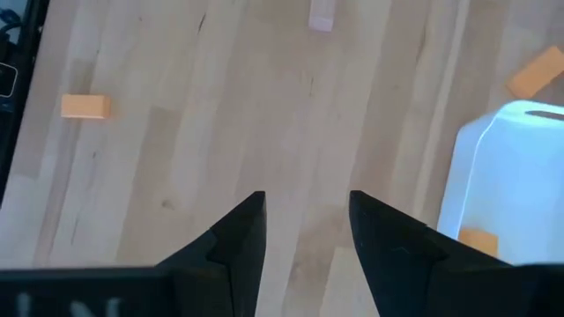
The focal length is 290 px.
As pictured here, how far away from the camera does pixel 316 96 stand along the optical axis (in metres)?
0.372

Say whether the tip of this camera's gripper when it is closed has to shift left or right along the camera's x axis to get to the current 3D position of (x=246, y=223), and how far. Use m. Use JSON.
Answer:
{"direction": "left", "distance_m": 0.020}

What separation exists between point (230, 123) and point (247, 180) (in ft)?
0.257

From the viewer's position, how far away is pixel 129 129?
15.53 inches

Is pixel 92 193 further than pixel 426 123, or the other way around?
pixel 92 193

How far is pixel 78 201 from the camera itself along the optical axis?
39.9 centimetres

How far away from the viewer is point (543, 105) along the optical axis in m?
0.273

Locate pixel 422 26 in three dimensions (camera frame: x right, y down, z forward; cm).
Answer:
(18.0, -16.8, 36.2)

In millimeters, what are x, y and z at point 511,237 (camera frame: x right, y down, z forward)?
(279, 96, 343)

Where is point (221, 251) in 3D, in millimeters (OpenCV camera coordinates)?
(-13, 21, 63)

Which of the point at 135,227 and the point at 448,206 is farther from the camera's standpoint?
the point at 135,227

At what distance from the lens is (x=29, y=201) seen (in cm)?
40.7

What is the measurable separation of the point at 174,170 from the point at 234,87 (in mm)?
138

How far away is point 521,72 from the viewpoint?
0.343 m

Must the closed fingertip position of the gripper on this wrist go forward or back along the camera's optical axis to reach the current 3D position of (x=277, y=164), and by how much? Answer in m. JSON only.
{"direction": "forward", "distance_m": 0.265}

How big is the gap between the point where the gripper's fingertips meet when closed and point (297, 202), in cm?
26.5

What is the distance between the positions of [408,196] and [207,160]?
0.264 m

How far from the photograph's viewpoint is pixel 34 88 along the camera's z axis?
411 mm

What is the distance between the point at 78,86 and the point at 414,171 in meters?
0.474

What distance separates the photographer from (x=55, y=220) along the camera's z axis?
402 mm

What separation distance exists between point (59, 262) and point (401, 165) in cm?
48.7

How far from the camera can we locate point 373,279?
0.086 metres

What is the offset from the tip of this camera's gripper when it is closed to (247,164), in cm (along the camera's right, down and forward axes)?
(-5.6, -1.1, 26.9)

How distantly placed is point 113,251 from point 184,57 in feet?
0.936
